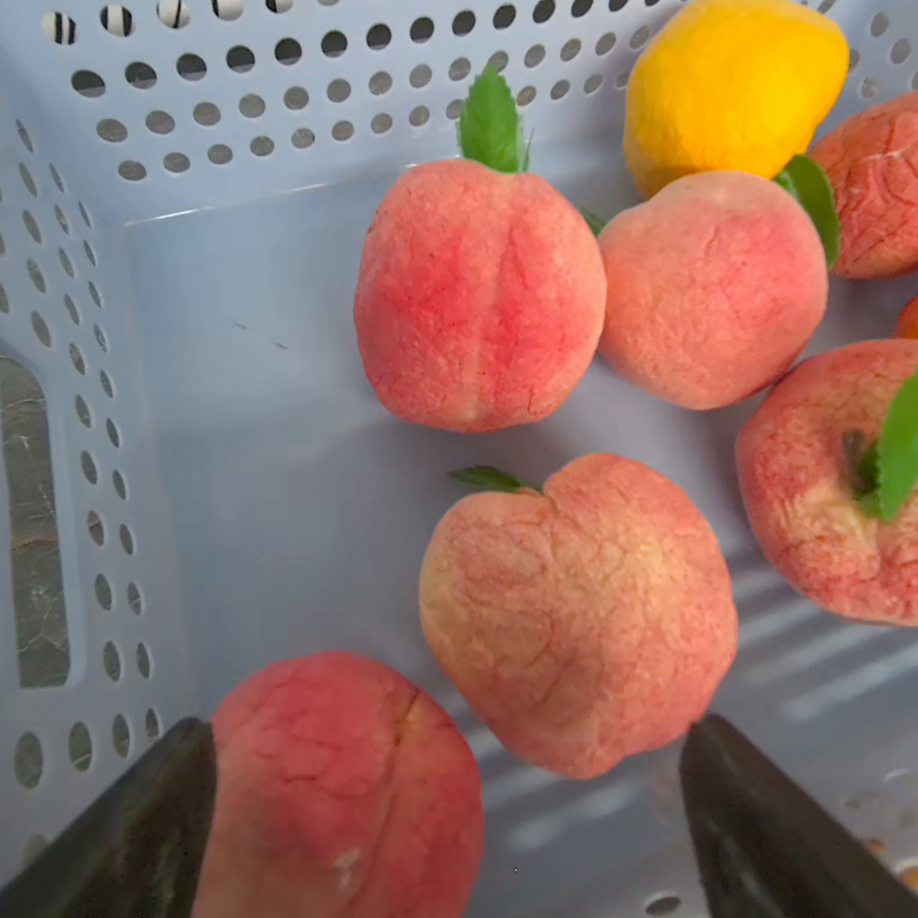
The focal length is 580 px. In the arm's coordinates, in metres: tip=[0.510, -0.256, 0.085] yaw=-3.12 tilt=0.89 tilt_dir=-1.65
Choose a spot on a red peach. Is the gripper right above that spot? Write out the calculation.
Red peach: pixel (340, 785)
Going straight down, the gripper lands at: (433, 730)
Offset right in the picture ≈ -0.018 m
Offset up in the picture ≈ -0.008 m
Picture right, in the arm's axes = (cos(yaw), sin(yaw)) = (cos(-3.12), sin(-3.12)) = (-1.000, -0.022)
Picture up, in the arm's axes = (-sin(yaw), cos(yaw)) = (0.022, -1.000)
Move = offset right × picture right + offset up × picture up = -0.018 × (-1.000, -0.022) + (-0.008) × (0.022, -1.000) = (0.018, 0.008) m
Goal = tip + move = (0.510, -0.256) + (0.018, 0.008) = (0.528, -0.248) m
Distance to move = √(0.018² + 0.008²) = 0.01970 m
Lined up (within 0.02 m)? 0.01970 < 0.02, so yes
